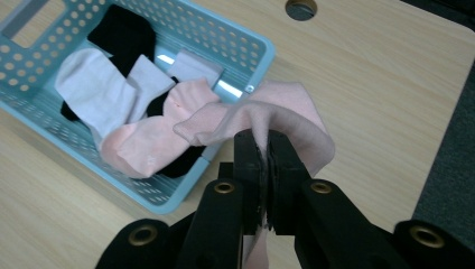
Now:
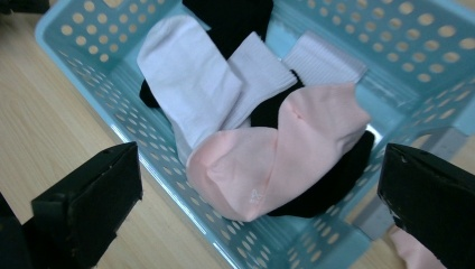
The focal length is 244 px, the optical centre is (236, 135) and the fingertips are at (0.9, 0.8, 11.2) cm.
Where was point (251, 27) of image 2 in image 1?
[140, 51]
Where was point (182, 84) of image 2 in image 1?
[94, 98]
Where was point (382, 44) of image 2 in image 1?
[224, 51]
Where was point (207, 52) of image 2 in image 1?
[110, 72]
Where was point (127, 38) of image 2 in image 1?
[43, 70]
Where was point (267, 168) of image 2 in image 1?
[157, 141]
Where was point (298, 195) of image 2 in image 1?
[181, 154]
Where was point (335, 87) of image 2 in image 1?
[194, 82]
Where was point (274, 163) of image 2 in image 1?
[162, 137]
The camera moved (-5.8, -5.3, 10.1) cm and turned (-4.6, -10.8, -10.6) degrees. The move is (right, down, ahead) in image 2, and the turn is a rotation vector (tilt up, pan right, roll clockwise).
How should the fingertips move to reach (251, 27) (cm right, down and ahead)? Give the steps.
Same point in image 1: (140, 51)
Lens distortion: small
With the camera's turn undone = (140, 51) rotated by (4.6, 10.8, 10.6) degrees = (206, 21)
Disparity in x = 206 - 251 = -45 px
Pixels from centre = 206 - 236 = -30 px
Depth = (focal length · move right - pixels from centre · move ahead) / disparity = (244 · (-5.8) - (-30) · 10.1) / (-45) = (-1415.2 - (-303)) / (-45) = -1112.2 / (-45) = 24.7 cm
Right of the camera = (x - centre x) · depth / focal length = (251 - 236) · 24.7 / 244 = 1.5 cm
Down from the camera = (y - centre y) · depth / focal length = (27 - 135) · 24.7 / 244 = -10.9 cm
From the fingertips = (right, down, depth) - fingertips = (1.5, -10.9, 24.7) - (0.9, 0.8, 11.2) = (0.6, -11.7, 13.5) cm
If I closed now, would that point be between the fingertips? no
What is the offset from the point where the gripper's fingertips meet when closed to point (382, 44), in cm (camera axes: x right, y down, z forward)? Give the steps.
Same point in image 1: (224, 51)
Lens distortion: small
With the camera's turn undone = (224, 51) rotated by (4.6, 10.8, 10.6) degrees = (289, 31)
Disparity in x = 289 - 382 = -93 px
Pixels from centre = 289 - 236 = 53 px
Depth = (focal length · move right - pixels from centre · move ahead) / disparity = (244 · (-5.8) - 53 · 10.1) / (-93) = (-1415.2 - 535.3) / (-93) = -1950.5 / (-93) = 21.0 cm
Right of the camera ≈ 12.7 cm
Down from the camera ≈ -8.0 cm
From the fingertips = (right, down, depth) - fingertips = (12.7, -8.0, 21.0) - (0.9, 0.8, 11.2) = (11.8, -8.8, 9.8) cm
If I closed now, would that point be between the fingertips? no
